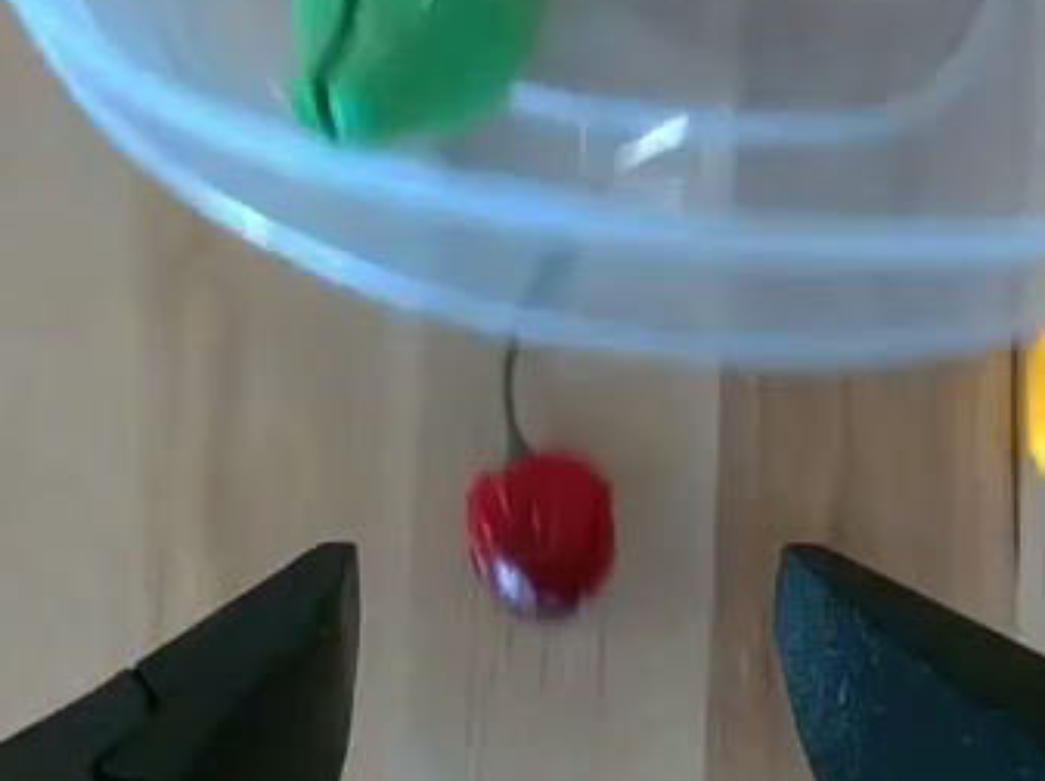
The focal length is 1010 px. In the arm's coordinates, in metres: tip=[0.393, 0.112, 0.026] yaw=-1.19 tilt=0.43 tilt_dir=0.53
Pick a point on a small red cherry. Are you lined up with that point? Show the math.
Small red cherry: at (538, 528)
Going straight down, the gripper lands at: (587, 577)
Offset right in the picture ~ -0.007 m
Offset up in the picture ~ 0.006 m
Picture right, in the arm's axes = (cos(yaw), sin(yaw)) = (cos(-1.19), sin(-1.19)) = (0.372, -0.928)
Picture up, in the arm's axes = (-sin(yaw), cos(yaw)) = (0.928, 0.372)
Move = offset right * picture right + offset up * picture up = -0.007 * (0.372, -0.928) + 0.006 * (0.928, 0.372) = (0.003, 0.009) m
New position = tip + move = (0.393, 0.112) + (0.003, 0.009) = (0.396, 0.121) m
Length of the move = sqrt(0.003**2 + 0.009**2) = 0.009 m
Lined up (within 0.02 m)? 0.009 < 0.02, so yes
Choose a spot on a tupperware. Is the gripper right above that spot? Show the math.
Tupperware: at (801, 224)
Going straight down, the gripper lands at: (587, 577)
Offset right in the picture ~ 0.032 m
Offset up in the picture ~ 0.050 m
Picture right, in the arm's axes = (cos(yaw), sin(yaw)) = (cos(-1.19), sin(-1.19)) = (0.372, -0.928)
Picture up, in the arm's axes = (-sin(yaw), cos(yaw)) = (0.928, 0.372)
Move = offset right * picture right + offset up * picture up = 0.032 * (0.372, -0.928) + 0.050 * (0.928, 0.372) = (0.058, -0.011) m
New position = tip + move = (0.393, 0.112) + (0.058, -0.011) = (0.451, 0.101) m
Length of the move = sqrt(0.058**2 + (-0.011)**2) = 0.059 m
Lined up (within 0.02 m)? 0.059 >= 0.02, so no
